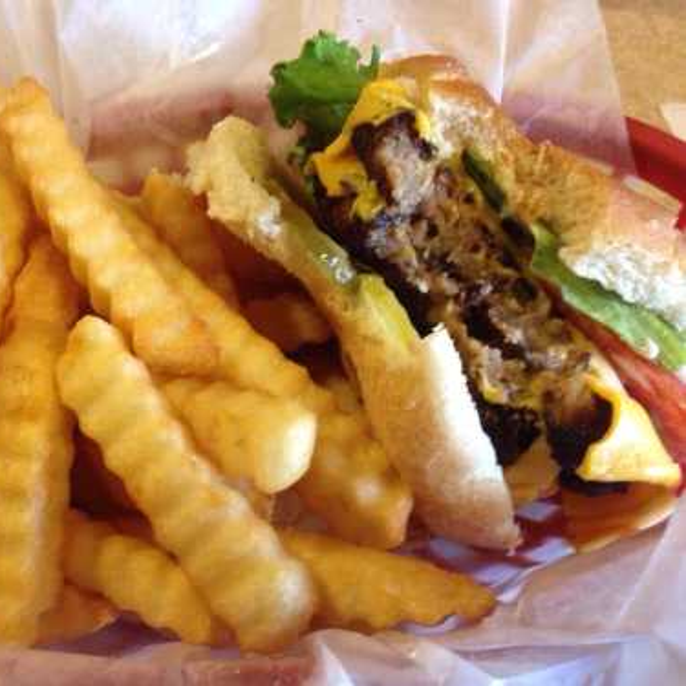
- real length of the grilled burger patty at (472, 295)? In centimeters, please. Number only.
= 8.9
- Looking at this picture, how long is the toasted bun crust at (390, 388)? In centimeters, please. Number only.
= 10.4
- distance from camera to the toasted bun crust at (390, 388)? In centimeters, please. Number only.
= 33.0
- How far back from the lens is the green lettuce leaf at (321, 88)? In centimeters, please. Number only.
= 36.1
